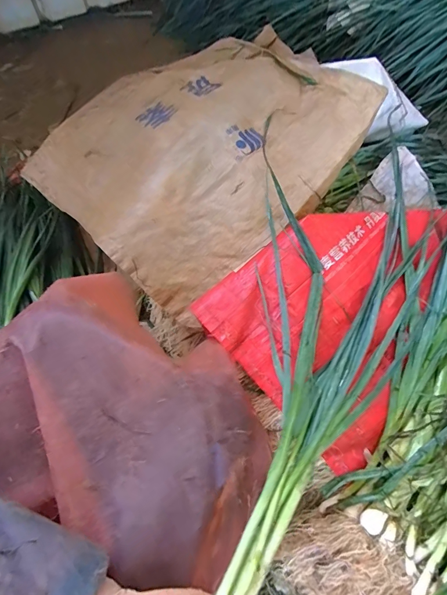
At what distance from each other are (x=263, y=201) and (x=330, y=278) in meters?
0.166

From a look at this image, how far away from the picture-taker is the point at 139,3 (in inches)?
58.69

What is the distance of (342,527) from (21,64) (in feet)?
5.206

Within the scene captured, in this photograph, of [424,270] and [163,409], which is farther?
[424,270]

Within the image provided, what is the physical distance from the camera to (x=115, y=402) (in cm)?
36.7

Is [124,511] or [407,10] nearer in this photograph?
[124,511]

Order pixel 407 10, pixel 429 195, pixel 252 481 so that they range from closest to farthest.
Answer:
pixel 252 481 → pixel 429 195 → pixel 407 10

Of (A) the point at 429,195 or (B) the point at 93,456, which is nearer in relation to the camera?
(B) the point at 93,456

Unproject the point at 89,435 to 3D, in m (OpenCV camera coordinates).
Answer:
(-0.128, 0.133, 0.353)

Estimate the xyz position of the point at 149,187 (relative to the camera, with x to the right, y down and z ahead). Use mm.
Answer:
(-123, -183, 612)

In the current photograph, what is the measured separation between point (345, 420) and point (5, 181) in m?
0.929

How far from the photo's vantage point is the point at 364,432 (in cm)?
48.5

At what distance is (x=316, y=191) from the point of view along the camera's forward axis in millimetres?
596

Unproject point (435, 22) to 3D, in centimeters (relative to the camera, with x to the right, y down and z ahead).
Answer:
(57.3, -74.6, 99.7)

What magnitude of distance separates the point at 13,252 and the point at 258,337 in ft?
1.796

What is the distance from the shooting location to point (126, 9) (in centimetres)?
142.9

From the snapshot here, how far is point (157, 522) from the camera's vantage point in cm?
33.1

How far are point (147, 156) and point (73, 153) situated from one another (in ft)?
0.660

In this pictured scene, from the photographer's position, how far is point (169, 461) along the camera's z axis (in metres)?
0.349

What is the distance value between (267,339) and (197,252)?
0.199 metres

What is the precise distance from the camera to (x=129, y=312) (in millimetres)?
577

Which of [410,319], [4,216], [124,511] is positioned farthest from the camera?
[4,216]

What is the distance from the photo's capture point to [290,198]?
23.19 inches
